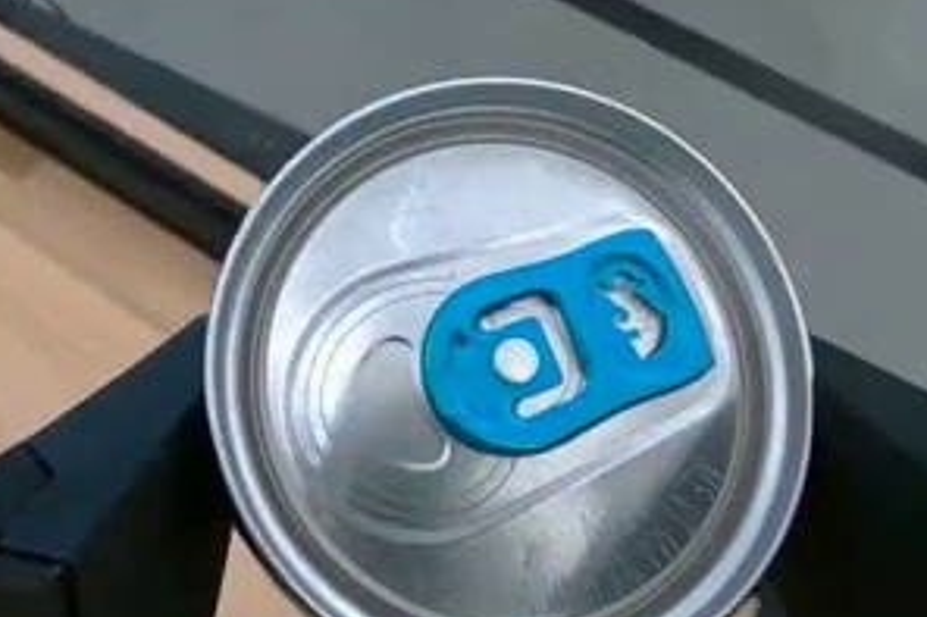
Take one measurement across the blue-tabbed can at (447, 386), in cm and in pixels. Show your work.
Physical size ≈ 5.2 cm
Edge pixels: (208, 386), (809, 386)
Size in the image = 809 − 208 = 601 px
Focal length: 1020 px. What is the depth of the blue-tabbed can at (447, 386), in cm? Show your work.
Depth = focal length × physical size ÷ size in the image = 1020 × 5.2 ÷ 601 = 8.8 cm
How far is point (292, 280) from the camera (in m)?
0.090
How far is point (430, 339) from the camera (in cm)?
8.6
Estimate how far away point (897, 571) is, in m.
0.074
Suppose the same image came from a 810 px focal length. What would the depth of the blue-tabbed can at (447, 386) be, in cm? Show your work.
Depth = focal length × physical size ÷ size in the image = 810 × 5.2 ÷ 601 = 7.0 cm
